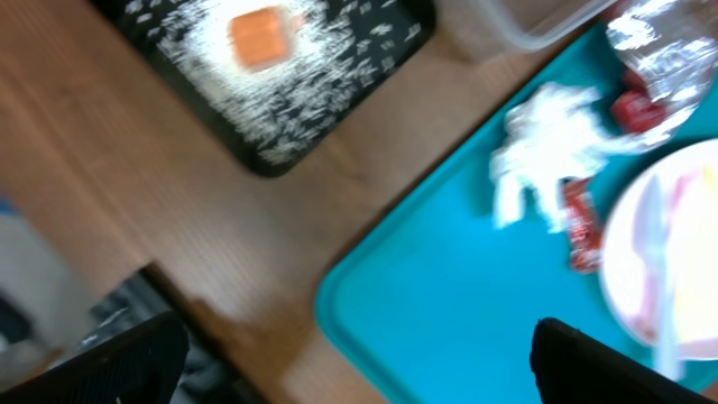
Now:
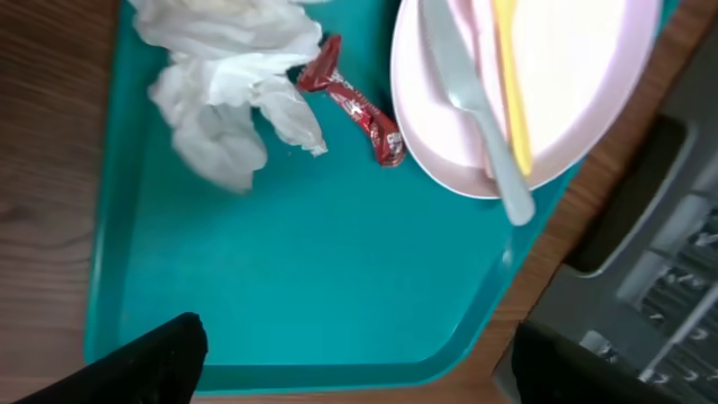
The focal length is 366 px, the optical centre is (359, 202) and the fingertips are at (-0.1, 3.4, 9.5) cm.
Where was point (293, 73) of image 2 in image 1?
[565, 180]
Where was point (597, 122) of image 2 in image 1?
out of view
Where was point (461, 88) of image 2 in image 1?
[653, 248]
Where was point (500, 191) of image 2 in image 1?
[658, 346]
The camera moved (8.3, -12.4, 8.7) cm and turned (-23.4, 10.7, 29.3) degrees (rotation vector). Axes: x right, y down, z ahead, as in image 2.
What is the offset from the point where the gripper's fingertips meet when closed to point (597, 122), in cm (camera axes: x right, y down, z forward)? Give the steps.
Same point in image 1: out of view, so can't triangulate
Depth by eye ≈ 26.2 cm
Right of the camera ≈ 17.2 cm
Down from the camera ≈ -5.8 cm
From the fingertips = (right, down, depth) - fingertips = (17.2, -5.8, 26.2) - (-0.1, 3.4, 9.5) = (17.3, -9.2, 16.7) cm
Would the fingertips close on that exact spot? no
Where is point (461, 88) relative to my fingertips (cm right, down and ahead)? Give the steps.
Same point in image 1: (653, 248)
Lens distortion: small
Corrected for the turn = (653, 248) rotated by (23.4, -10.7, -29.3) degrees = (529, -29)
Disparity in y = -29 - 88 = -117 px
Pixels from centre = -29 - 202 = -231 px
Depth = (focal length · move down - pixels from centre · move ahead) / disparity = (366 · (-12.4) - (-231) · 8.7) / (-117) = (-4538.4 - (-2009.7)) / (-117) = -2528.7 / (-117) = 21.6 cm
Right of the camera = (x - centre x) · depth / focal length = (461 - 359) · 21.6 / 366 = 6.0 cm
Down from the camera = (y - centre y) · depth / focal length = (88 - 202) · 21.6 / 366 = -6.7 cm
From the fingertips = (right, down, depth) - fingertips = (6.0, -6.7, 21.6) - (-0.1, 3.4, 9.5) = (6.1, -10.1, 12.1) cm
Would the fingertips close on that exact spot? no
